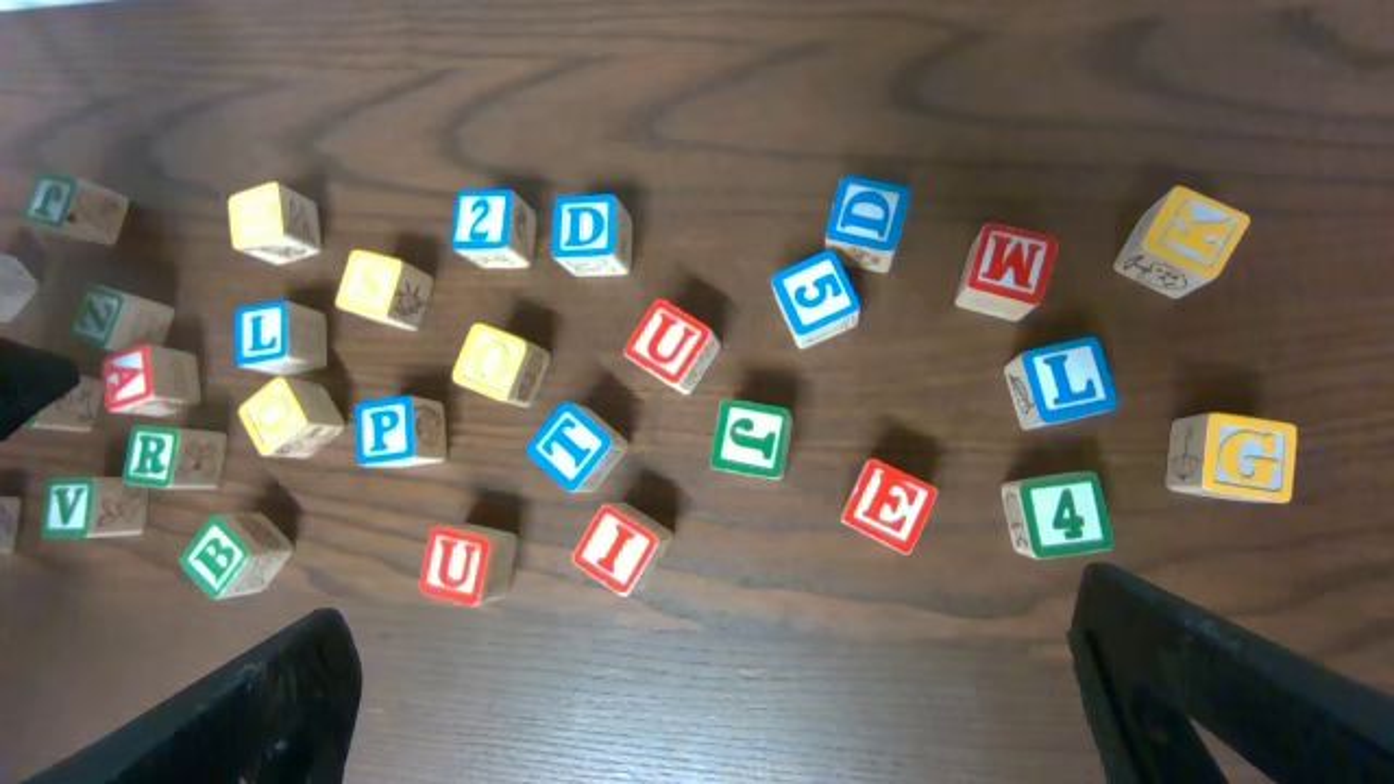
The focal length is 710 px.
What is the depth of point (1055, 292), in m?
0.32
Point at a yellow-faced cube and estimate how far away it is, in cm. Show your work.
Location: (502, 366)
Opposite edges: (462, 351), (539, 380)
Size in the image = √((539 - 462)² + (380 - 351)²) = 82 px
Actual size ≈ 3.8 cm
Depth = focal length · actual size / size in the image = 710 · 3.8 / 82 = 32.9 cm
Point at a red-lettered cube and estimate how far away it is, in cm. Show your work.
Location: (894, 499)
Opposite edges: (854, 488), (924, 523)
Size in the image = √((924 - 854)² + (523 - 488)²) = 78 px
Actual size ≈ 3.1 cm
Depth = focal length · actual size / size in the image = 710 · 3.1 / 78 = 28.2 cm
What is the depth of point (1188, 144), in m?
0.31
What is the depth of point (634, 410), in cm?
34.2
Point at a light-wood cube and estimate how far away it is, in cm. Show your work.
Location: (273, 216)
Opposite edges: (269, 184), (279, 264)
Size in the image = √((279 - 269)² + (264 - 184)²) = 81 px
Actual size ≈ 4.3 cm
Depth = focal length · actual size / size in the image = 710 · 4.3 / 81 = 37.7 cm
